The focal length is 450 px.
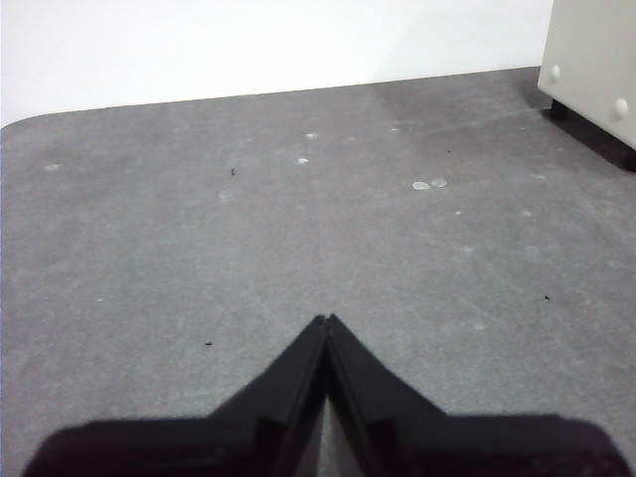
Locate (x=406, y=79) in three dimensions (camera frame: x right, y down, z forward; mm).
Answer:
(129, -252, 716)

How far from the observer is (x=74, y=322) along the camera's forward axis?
0.991ft

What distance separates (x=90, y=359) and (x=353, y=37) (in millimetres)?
575

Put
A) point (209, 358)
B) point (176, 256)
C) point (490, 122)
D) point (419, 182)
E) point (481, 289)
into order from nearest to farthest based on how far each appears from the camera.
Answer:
point (209, 358) < point (481, 289) < point (176, 256) < point (419, 182) < point (490, 122)

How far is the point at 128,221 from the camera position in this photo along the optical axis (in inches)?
15.97

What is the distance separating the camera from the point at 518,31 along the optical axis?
70.1 cm

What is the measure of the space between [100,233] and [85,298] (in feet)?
0.29

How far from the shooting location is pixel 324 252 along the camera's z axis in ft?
1.15

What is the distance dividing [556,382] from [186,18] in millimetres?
628

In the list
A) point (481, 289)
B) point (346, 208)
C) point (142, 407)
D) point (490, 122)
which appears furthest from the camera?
point (490, 122)

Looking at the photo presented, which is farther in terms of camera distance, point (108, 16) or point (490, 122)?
point (108, 16)

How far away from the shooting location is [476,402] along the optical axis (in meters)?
0.23

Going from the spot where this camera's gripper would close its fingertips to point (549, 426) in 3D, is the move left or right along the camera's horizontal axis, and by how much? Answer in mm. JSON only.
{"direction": "right", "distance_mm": 26}

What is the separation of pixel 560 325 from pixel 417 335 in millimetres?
87

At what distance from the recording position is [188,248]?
1.197 feet

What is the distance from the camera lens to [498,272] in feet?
1.04

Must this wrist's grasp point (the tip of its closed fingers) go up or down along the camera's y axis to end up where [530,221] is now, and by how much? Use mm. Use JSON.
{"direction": "up", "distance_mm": 44}

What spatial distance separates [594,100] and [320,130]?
0.29 metres

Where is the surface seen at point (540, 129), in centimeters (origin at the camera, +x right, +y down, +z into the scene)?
(24.6, -12.6, 52.1)

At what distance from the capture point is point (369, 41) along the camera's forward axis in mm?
679

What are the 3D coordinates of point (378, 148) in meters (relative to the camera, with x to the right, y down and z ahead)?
(0.059, -0.102, 0.507)

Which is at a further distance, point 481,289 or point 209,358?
point 481,289

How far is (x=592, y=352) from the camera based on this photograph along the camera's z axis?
257 mm

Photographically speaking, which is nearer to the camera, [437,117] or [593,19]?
[593,19]

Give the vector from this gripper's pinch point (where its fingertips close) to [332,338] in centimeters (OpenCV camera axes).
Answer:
(0.1, -0.5, -1.0)

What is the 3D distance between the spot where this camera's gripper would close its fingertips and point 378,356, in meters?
0.15

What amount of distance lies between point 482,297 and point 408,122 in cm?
32.4
